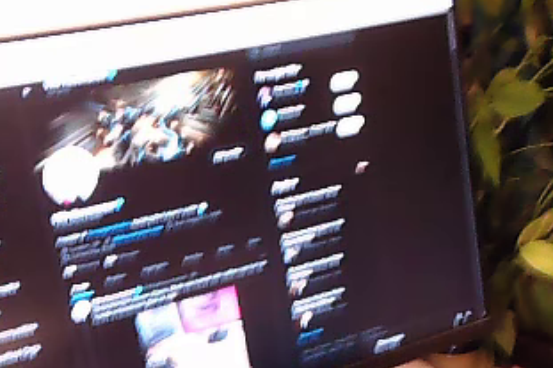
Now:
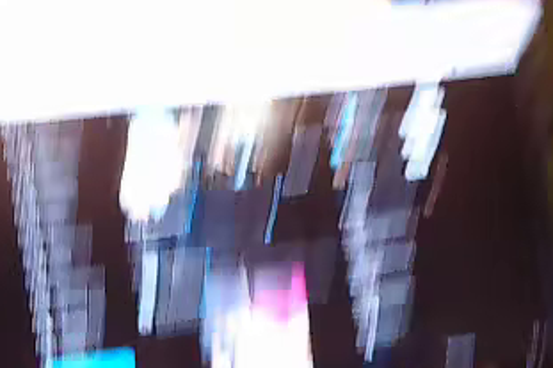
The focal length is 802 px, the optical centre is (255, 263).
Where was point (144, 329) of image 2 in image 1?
[80, 319]
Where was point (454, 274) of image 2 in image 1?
[380, 247]
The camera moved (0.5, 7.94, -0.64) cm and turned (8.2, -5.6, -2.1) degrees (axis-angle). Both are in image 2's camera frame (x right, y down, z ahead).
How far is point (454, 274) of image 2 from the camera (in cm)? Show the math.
Same point in image 1: (380, 247)
Lens distortion: small
Without the rotation = (380, 247) rotated by (-8.2, 5.6, 2.1) degrees = (462, 369)
Shift in y = 369 - 274 = 95 px
Pixels from centre = 369 - 263 = 106 px
Depth = (focal length * move down - pixels from centre * move ahead) / shift = (802 * 7.94 - 106 * (-0.64)) / 95 = (6367.88 - (-67.84)) / 95 = 6435.72 / 95 = 67.7 cm
